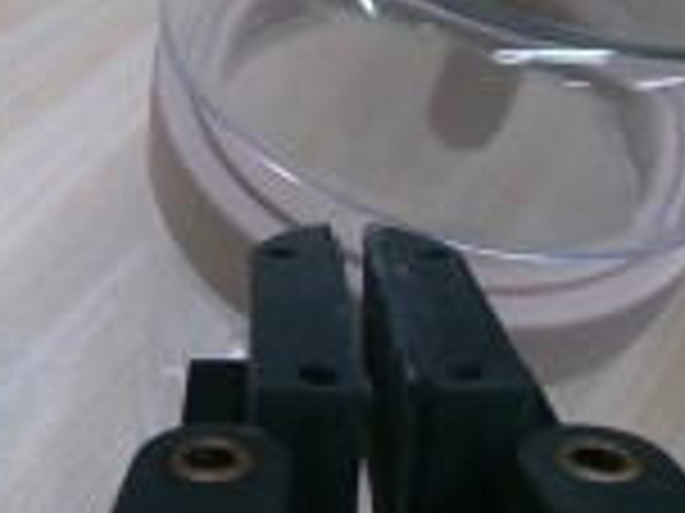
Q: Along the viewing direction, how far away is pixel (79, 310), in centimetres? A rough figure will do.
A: 21 centimetres.
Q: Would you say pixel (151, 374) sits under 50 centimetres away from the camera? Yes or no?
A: Yes.
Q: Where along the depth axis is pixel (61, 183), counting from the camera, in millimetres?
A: 236 millimetres.
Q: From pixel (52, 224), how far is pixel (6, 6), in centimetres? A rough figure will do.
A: 8 centimetres.
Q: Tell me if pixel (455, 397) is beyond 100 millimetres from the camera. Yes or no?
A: No.
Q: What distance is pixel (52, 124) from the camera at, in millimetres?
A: 246 millimetres.
